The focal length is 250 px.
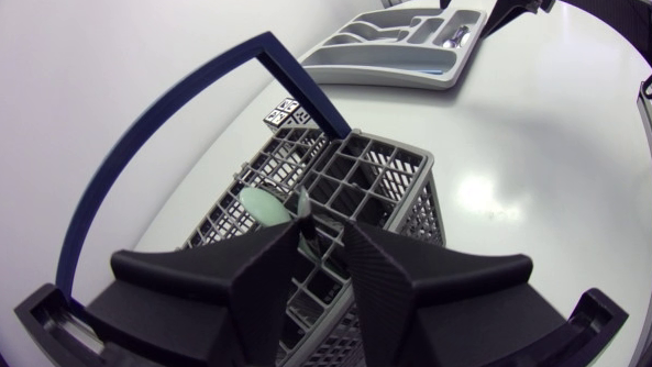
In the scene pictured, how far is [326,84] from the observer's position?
0.508 meters

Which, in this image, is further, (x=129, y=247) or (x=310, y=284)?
(x=129, y=247)

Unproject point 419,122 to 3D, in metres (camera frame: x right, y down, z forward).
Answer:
(0.125, -0.079, 0.309)

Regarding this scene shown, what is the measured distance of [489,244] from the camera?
7.12 inches

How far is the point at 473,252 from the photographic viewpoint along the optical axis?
0.610ft

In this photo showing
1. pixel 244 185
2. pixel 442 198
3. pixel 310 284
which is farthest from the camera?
pixel 442 198

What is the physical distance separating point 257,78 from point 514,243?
750 mm

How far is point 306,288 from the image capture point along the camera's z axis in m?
0.112

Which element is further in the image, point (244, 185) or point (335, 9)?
point (335, 9)

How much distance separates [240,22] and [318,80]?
1.185 feet

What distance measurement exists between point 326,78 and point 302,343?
1.560 ft

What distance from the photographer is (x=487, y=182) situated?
0.698 feet

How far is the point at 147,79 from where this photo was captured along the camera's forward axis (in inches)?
18.58

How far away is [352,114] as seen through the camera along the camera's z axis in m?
0.392

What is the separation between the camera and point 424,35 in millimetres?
399

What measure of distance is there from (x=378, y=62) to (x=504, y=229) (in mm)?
383

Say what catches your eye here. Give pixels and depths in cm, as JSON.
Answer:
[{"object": "pale green utensil", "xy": [268, 208], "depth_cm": 12.5}]

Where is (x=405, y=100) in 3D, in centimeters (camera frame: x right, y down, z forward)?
(12.1, -12.4, 35.0)
